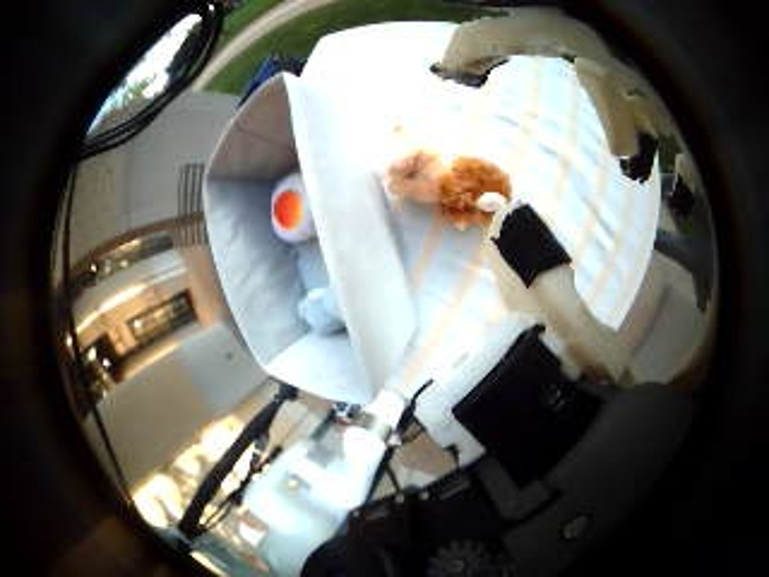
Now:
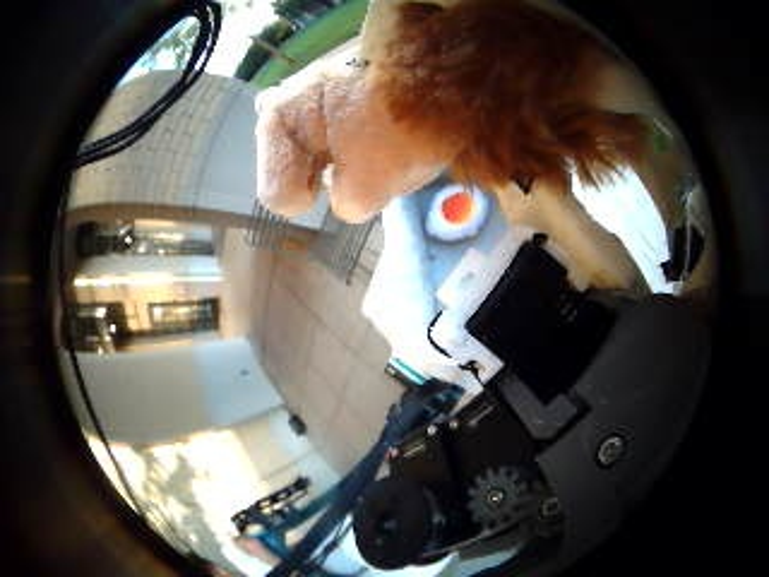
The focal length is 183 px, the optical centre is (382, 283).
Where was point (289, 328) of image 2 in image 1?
hidden
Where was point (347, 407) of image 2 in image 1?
hidden
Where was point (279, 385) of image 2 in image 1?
hidden
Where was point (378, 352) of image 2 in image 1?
hidden
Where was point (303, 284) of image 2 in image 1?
hidden
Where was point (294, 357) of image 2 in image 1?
hidden
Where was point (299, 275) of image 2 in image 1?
hidden
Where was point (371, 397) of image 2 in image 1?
hidden
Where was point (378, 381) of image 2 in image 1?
hidden
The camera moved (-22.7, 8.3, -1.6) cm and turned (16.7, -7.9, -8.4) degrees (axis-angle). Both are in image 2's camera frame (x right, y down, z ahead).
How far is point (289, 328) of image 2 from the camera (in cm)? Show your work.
In image 1: hidden, so can't triangulate
Depth ≈ 220.1 cm
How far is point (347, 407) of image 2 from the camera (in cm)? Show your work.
In image 1: hidden, so can't triangulate
Depth ≈ 165.1 cm
